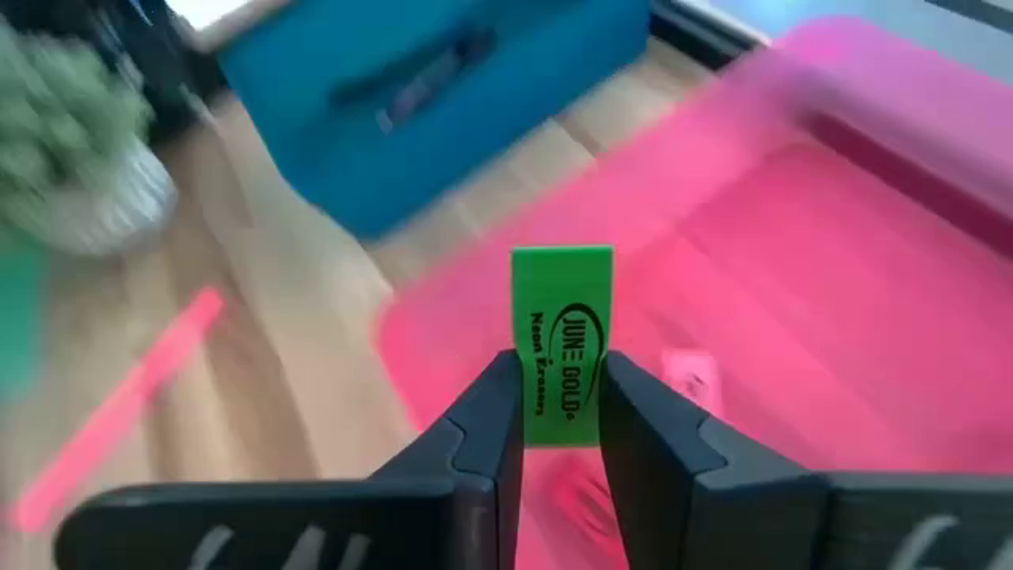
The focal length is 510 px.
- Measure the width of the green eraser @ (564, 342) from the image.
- 1.7 cm
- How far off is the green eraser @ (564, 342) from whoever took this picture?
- 9.7 cm
